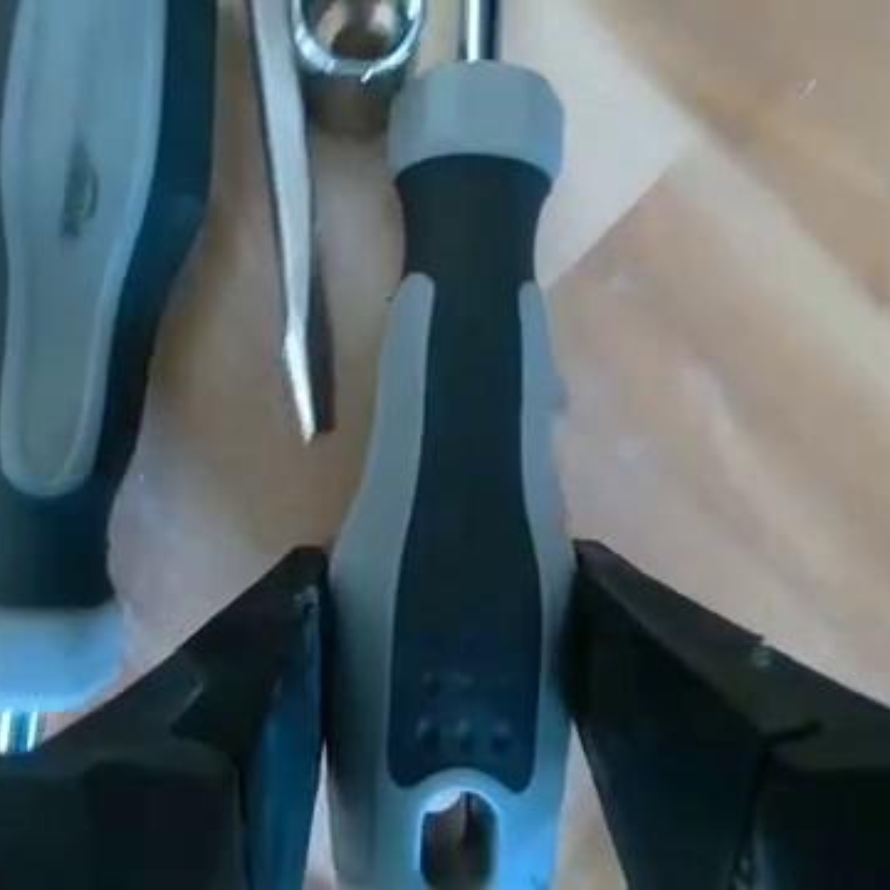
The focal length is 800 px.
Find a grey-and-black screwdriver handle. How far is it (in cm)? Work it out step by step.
Pixel: (453, 498)
Endpoints: (445, 806), (457, 64)
Span in the image = √((457 − 445)² + (806 − 64)²) = 742 px
Actual span ≈ 8.7 cm
Distance = focal length × actual span / span in the image = 800 × 8.7 / 742 = 9.4 cm
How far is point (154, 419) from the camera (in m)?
0.114
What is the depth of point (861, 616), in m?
0.119
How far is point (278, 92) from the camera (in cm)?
10.5
